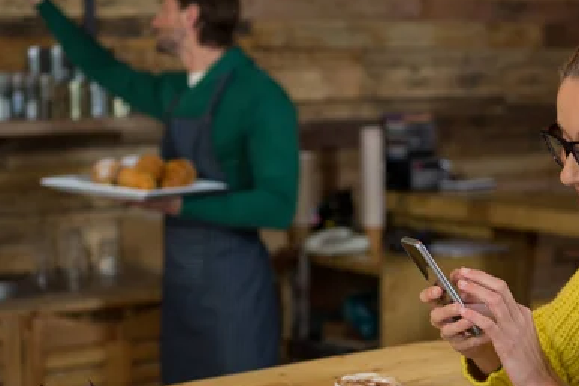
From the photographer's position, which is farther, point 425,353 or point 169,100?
point 169,100

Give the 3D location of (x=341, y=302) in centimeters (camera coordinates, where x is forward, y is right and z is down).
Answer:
(491, 21, 44)

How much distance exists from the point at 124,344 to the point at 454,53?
7.07 ft

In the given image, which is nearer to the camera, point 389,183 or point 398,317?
point 398,317

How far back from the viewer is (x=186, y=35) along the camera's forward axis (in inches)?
153

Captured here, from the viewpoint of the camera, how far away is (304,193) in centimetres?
476

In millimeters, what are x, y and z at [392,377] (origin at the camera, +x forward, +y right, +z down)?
(2102, 178, 319)

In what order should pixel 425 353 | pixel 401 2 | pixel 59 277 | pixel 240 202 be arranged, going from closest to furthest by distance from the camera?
pixel 425 353
pixel 240 202
pixel 59 277
pixel 401 2

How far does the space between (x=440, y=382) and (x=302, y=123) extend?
276 centimetres

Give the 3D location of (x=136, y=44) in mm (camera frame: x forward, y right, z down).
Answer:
(4573, -565, -551)

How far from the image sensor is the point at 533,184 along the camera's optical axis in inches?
222

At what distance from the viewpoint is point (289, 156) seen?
12.2ft

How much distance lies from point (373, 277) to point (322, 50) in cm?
95

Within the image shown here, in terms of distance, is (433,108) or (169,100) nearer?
(169,100)

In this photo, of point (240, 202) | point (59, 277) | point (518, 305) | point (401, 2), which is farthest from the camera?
point (401, 2)

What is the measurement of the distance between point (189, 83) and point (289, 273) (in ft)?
3.50

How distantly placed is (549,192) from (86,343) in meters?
2.22

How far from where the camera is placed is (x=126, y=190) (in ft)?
11.5

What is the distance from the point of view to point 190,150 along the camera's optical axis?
3.90 m

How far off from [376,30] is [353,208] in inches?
30.1

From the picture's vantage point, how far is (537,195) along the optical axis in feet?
16.2

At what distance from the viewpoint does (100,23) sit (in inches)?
177

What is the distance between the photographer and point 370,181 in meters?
4.88
